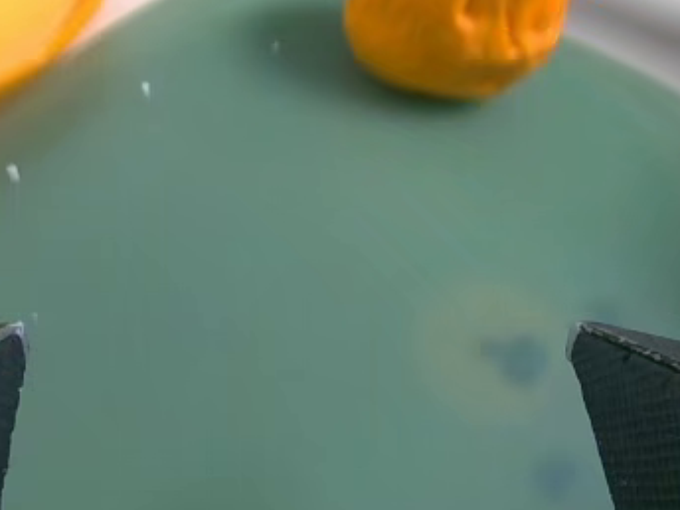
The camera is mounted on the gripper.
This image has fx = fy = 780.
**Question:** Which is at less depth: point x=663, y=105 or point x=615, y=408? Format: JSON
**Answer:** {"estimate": "point x=615, y=408"}

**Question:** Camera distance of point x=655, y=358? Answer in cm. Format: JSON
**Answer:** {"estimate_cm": 8.8}

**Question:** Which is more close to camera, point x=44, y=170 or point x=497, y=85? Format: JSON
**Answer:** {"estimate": "point x=44, y=170"}

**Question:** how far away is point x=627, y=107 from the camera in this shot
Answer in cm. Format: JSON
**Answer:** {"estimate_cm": 28.3}

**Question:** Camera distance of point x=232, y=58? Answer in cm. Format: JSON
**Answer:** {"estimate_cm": 25.3}

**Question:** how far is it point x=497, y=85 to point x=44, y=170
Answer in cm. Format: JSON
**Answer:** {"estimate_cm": 14.0}

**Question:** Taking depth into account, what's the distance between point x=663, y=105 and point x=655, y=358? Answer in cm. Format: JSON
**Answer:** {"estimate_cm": 22.4}

